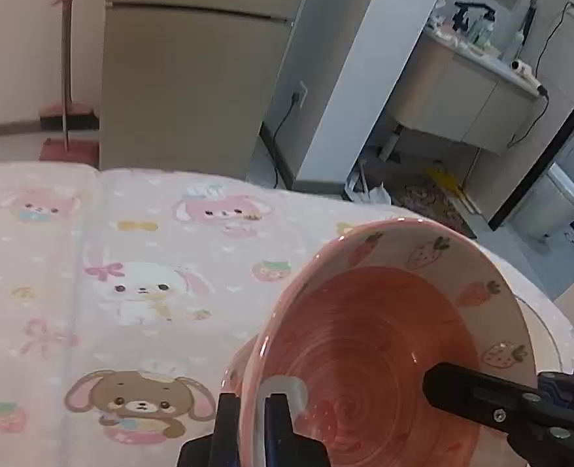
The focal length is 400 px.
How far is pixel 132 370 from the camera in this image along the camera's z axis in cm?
24.0

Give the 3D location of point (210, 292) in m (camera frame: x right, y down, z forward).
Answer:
(-0.059, 0.045, 0.307)

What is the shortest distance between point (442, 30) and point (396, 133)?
29.58 inches

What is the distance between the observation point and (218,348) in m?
0.27

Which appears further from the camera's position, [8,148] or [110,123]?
[8,148]

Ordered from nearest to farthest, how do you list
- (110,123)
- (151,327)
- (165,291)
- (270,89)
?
1. (151,327)
2. (165,291)
3. (110,123)
4. (270,89)

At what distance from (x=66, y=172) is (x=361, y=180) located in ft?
5.43

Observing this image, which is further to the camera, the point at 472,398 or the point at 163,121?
the point at 163,121

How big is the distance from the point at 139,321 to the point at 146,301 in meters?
0.02

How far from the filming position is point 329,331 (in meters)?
0.15

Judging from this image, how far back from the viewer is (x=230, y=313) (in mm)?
298

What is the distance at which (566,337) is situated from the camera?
44.4 centimetres

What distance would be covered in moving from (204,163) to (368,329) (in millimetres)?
1240

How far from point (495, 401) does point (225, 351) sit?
19.7 cm

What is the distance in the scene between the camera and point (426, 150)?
2295 millimetres

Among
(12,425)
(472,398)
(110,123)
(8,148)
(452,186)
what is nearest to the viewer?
(472,398)

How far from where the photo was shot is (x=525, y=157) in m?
1.85

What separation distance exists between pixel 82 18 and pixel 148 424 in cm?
128.3

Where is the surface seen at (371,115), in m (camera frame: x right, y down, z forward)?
(0.324, -0.458, 1.480)

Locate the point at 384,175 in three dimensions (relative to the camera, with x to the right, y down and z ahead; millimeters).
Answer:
(506, -308, 2036)

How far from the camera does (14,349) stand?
217 mm

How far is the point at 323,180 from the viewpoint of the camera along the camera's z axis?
1.68 metres

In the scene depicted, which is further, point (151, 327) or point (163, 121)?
point (163, 121)
